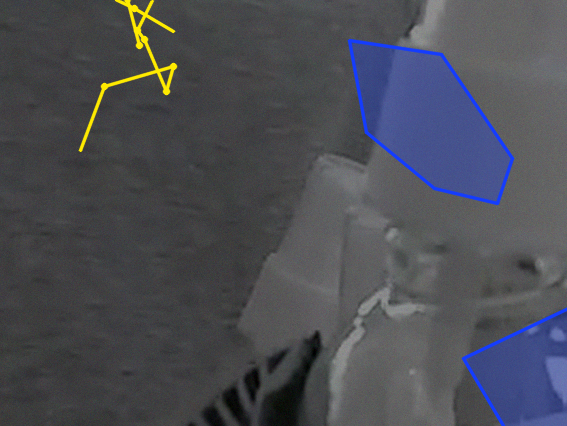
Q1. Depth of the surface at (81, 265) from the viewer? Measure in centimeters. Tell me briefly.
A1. The distance from the camera to the surface at (81, 265) is 34.2 centimetres.

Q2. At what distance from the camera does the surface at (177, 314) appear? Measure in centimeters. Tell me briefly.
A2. Seen from the camera, the surface at (177, 314) lies at a depth of 35.9 centimetres.

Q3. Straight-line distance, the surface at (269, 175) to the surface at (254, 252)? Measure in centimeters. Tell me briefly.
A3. The distance separating the surface at (269, 175) and the surface at (254, 252) is roughly 3.0 centimetres.

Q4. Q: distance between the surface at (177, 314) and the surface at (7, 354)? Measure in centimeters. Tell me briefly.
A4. A string stretched from the surface at (177, 314) to the surface at (7, 354) would measure 5.7 centimetres.

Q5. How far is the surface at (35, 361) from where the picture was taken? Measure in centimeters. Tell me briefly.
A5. Looking through the camera, the surface at (35, 361) is about 34.6 centimetres away.

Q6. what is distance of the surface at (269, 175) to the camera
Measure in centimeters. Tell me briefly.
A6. From the lens, the surface at (269, 175) is about 35.9 centimetres away.

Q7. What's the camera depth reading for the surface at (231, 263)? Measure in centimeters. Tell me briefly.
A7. The estimated depth of the surface at (231, 263) from the camera is 36.2 centimetres.

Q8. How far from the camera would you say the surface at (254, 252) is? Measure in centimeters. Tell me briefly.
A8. From the viewpoint of this photo, the surface at (254, 252) is 36.5 centimetres away.

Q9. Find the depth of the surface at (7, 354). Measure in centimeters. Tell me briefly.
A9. The surface at (7, 354) lies at roughly 34.3 centimetres from the camera.

